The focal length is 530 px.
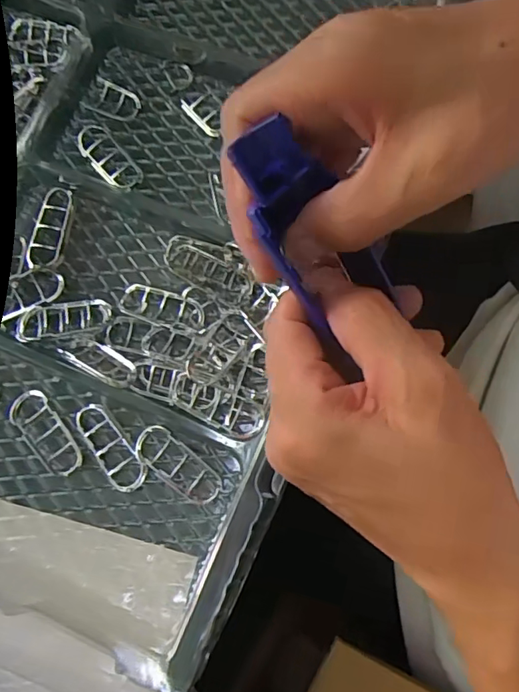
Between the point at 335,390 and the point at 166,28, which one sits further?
the point at 166,28

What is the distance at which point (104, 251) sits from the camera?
1.064ft

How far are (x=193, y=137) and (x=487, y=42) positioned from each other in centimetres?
20.4

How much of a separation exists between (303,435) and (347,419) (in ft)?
0.055

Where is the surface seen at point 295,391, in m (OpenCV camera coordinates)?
(0.013, 0.017, 0.195)

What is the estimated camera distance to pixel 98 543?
28.9cm

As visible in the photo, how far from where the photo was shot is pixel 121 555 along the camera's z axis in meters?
0.287

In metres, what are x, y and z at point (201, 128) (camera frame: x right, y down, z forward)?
(-0.036, -0.136, 0.333)

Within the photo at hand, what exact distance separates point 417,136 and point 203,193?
0.177m

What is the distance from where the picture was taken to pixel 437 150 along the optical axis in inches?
6.85

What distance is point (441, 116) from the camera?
0.563 ft

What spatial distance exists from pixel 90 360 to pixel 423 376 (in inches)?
7.72

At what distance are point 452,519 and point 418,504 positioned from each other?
12 millimetres

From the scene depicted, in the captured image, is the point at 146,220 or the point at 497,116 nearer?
the point at 497,116

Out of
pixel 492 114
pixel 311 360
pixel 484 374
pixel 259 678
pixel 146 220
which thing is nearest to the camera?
pixel 492 114

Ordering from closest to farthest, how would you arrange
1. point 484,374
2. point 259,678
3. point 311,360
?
point 311,360
point 484,374
point 259,678

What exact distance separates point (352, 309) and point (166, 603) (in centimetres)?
18.6

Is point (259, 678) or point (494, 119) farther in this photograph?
point (259, 678)

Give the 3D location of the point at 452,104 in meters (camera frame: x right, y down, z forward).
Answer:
(0.062, -0.077, 0.170)

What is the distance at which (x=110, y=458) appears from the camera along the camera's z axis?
29.6 centimetres

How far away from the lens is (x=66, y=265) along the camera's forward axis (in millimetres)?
325

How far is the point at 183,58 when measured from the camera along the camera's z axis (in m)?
0.336

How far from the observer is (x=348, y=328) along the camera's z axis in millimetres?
199
